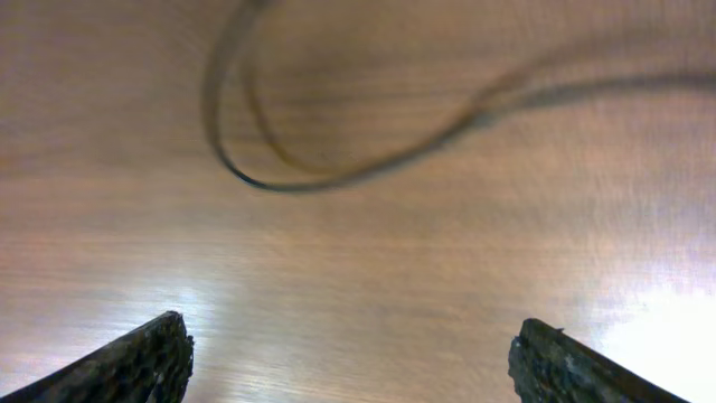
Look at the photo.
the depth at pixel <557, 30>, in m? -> about 0.183 meters
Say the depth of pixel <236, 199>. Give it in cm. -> about 24.9 centimeters
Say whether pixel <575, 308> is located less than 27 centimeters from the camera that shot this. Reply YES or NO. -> YES
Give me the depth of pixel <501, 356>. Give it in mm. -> about 206 millimeters
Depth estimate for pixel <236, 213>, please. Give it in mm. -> about 250 millimeters
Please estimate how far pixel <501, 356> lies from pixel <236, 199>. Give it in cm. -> about 19.2 centimeters
